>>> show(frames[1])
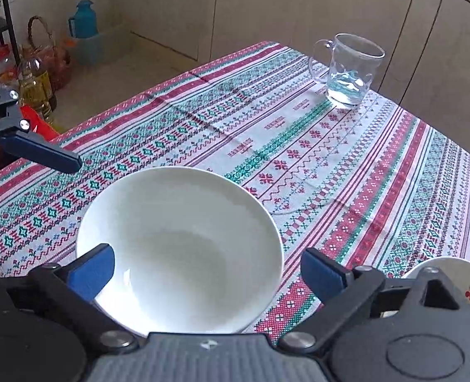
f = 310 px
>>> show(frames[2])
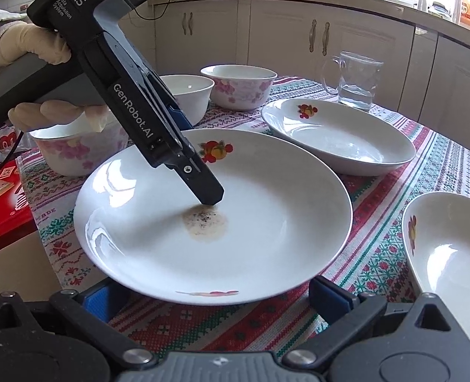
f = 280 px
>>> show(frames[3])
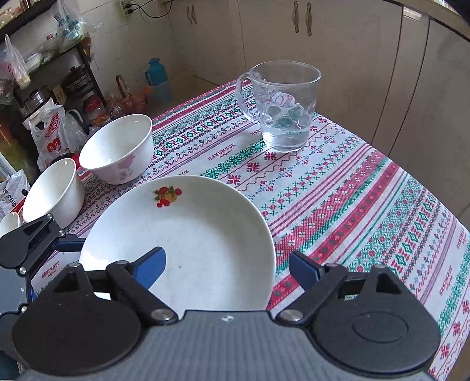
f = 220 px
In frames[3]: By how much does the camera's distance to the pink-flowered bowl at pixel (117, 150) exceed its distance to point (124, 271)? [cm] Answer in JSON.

{"result_cm": 21.2}

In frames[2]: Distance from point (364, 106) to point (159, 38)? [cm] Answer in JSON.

{"result_cm": 165.2}

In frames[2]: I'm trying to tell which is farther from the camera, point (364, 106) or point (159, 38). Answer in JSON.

{"result": "point (159, 38)"}

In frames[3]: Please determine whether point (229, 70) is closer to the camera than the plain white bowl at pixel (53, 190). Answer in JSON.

{"result": false}

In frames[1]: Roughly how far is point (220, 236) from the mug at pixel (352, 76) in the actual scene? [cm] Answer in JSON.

{"result_cm": 34.0}

